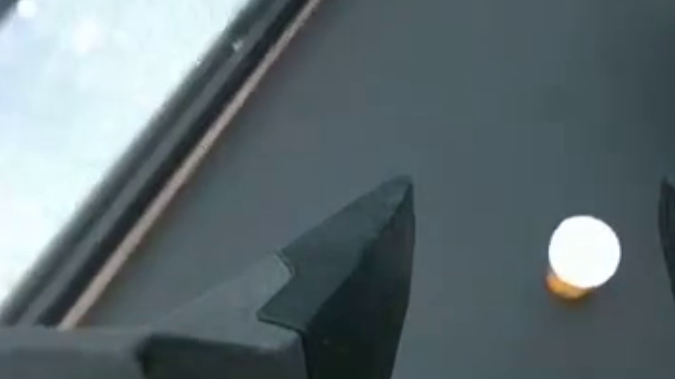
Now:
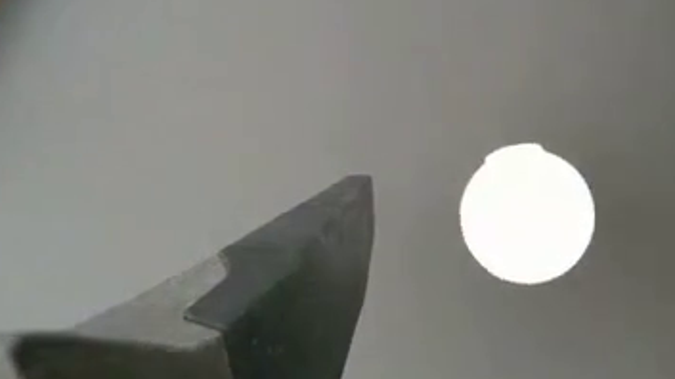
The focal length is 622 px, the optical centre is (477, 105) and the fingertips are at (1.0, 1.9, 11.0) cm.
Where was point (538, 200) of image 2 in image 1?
[590, 245]
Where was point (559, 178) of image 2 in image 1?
[602, 234]
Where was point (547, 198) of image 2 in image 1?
[593, 245]
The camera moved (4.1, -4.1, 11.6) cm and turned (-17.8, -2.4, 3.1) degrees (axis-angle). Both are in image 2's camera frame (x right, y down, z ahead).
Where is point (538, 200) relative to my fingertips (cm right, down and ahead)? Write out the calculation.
Same point in image 1: (590, 245)
Lens distortion: small
Corrected for the turn = (590, 245) rotated by (17.8, 2.4, -3.1) degrees = (617, 43)
Disparity in y = 43 - 200 = -157 px
Pixels from centre = 43 - 105 = -62 px
Depth = (focal length × move down - pixels from centre × move ahead) / disparity = (622 × (-4.1) - (-62) × 11.6) / (-157) = (-2550.2 - (-719.2)) / (-157) = -1831 / (-157) = 11.7 cm
Right of the camera = (x - centre x) × depth / focal length = (538 - 477) × 11.7 / 622 = 1.1 cm
Down from the camera = (y - centre y) × depth / focal length = (200 - 105) × 11.7 / 622 = 1.8 cm
Offset = (right, down, depth) - fingertips = (1.1, 1.8, 11.7) - (1.0, 1.9, 11.0) = (0.1, -0.1, 0.7) cm
If I closed now, would that point be between the fingertips? maybe
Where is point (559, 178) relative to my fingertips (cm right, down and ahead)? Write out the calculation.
Same point in image 1: (602, 234)
Lens distortion: small
Corrected for the turn = (602, 234) rotated by (17.8, 2.4, -3.1) degrees = (629, 31)
Disparity in y = 31 - 178 = -147 px
Pixels from centre = 31 - 105 = -74 px
Depth = (focal length × move down - pixels from centre × move ahead) / disparity = (622 × (-4.1) - (-74) × 11.6) / (-147) = (-2550.2 - (-858.4)) / (-147) = -1691.8 / (-147) = 11.5 cm
Right of the camera = (x - centre x) × depth / focal length = (559 - 477) × 11.5 / 622 = 1.5 cm
Down from the camera = (y - centre y) × depth / focal length = (178 - 105) × 11.5 / 622 = 1.3 cm
Offset = (right, down, depth) - fingertips = (1.5, 1.3, 11.5) - (1.0, 1.9, 11.0) = (0.5, -0.6, 0.5) cm
If I closed now, would that point be between the fingertips? maybe
